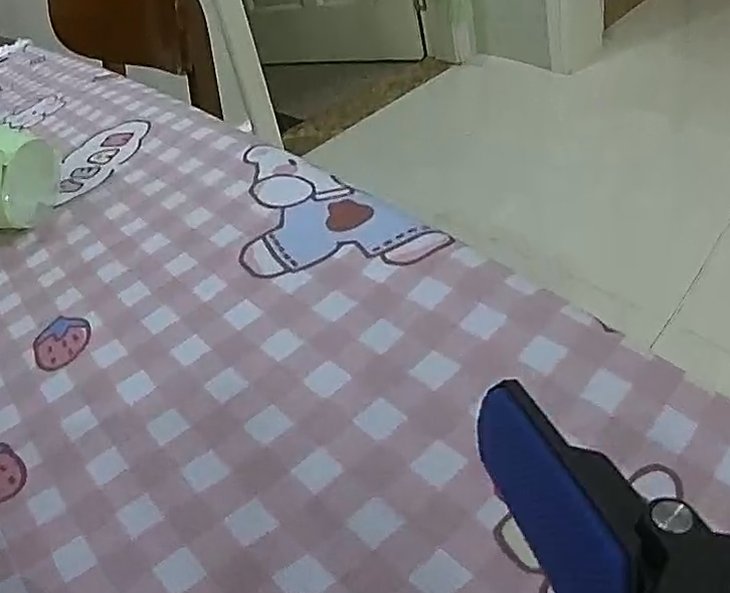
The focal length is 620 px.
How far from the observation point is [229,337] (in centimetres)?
22.2

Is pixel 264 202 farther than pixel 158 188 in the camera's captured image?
No

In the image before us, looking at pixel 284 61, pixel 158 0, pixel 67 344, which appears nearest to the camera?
pixel 67 344

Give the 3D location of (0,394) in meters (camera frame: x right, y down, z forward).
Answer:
(-0.139, 0.043, 0.212)

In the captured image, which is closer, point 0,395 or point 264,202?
point 0,395

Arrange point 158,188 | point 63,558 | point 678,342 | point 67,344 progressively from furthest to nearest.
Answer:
point 678,342, point 158,188, point 67,344, point 63,558

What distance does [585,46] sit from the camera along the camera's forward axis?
1939 mm

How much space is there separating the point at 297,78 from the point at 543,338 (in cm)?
226.4

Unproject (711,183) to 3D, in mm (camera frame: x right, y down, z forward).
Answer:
(898, -247, 1394)

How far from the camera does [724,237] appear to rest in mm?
1247

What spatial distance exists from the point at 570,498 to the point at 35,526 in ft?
0.522

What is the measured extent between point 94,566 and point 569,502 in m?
0.134

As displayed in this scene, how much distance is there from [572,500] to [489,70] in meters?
2.140

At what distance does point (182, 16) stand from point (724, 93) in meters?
1.759

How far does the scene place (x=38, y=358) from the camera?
0.743 ft

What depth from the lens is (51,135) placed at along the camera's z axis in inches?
15.94

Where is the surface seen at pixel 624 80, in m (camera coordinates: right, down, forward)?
(0.886, -0.662, 1.842)

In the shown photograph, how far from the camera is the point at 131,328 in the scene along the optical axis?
0.233m

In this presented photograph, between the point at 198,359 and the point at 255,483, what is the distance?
6.0 cm

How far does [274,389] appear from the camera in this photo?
0.201m

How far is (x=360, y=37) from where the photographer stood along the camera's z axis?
2200mm

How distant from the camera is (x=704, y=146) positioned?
4.958 ft

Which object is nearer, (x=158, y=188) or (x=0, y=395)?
(x=0, y=395)
